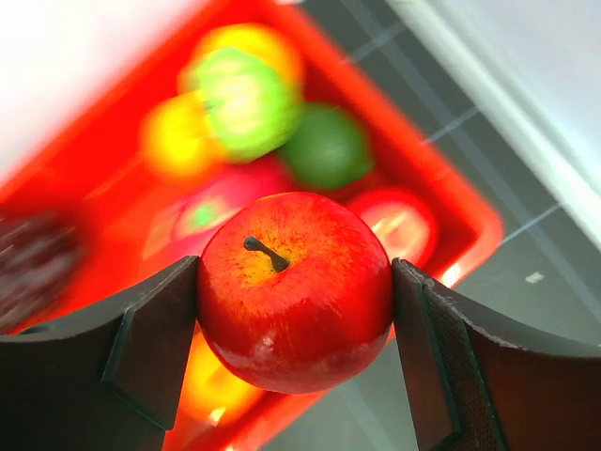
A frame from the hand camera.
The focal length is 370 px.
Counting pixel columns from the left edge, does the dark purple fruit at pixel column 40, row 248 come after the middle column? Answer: No
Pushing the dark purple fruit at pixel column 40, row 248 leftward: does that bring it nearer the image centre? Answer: No
